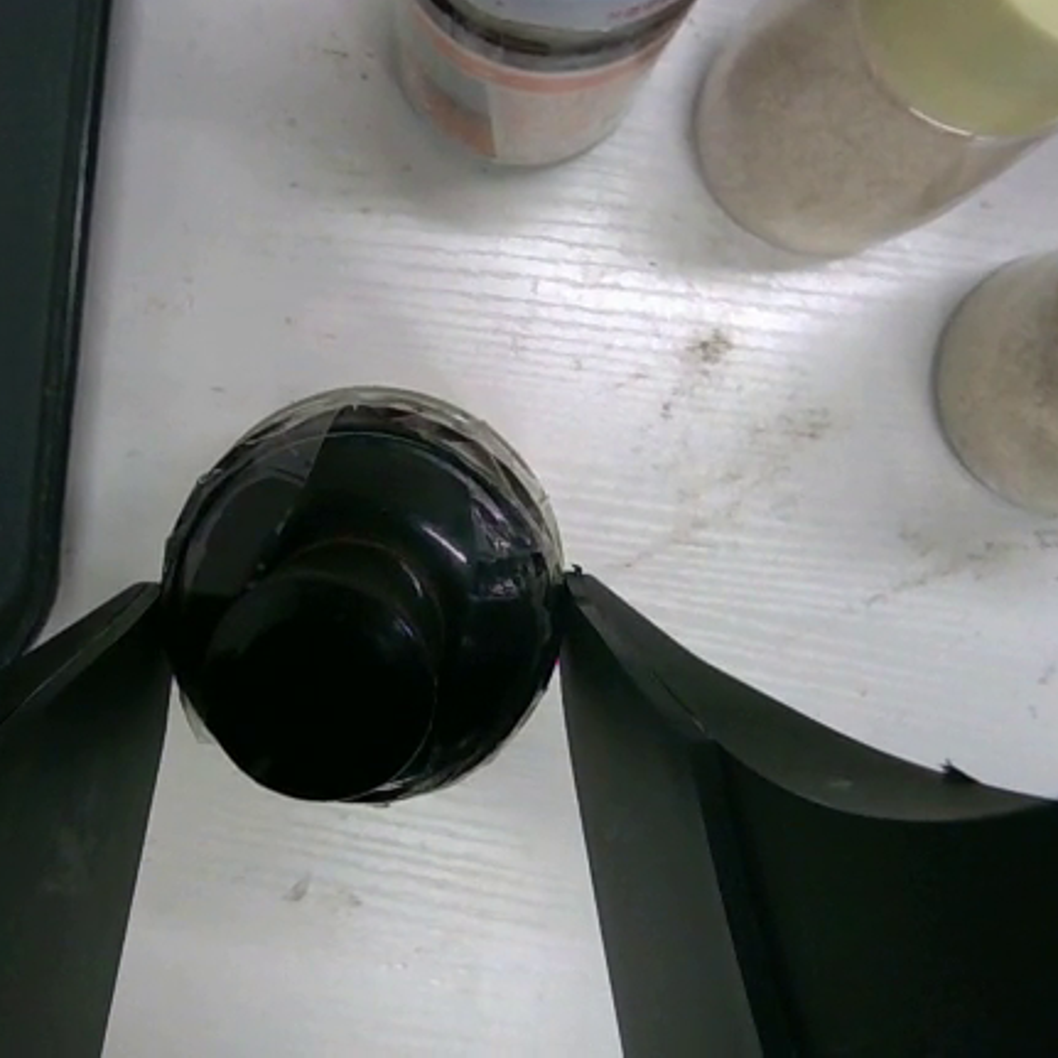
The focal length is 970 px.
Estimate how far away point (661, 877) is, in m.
0.092
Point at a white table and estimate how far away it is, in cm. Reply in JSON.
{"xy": [320, 249], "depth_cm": 24.0}
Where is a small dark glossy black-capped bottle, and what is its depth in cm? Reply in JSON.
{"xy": [359, 666], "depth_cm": 10.8}
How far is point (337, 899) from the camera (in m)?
0.248
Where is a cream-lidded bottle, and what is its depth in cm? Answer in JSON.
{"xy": [946, 28], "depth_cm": 14.2}
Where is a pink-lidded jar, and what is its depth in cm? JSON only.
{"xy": [553, 3], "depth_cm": 14.8}
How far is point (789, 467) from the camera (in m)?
0.240
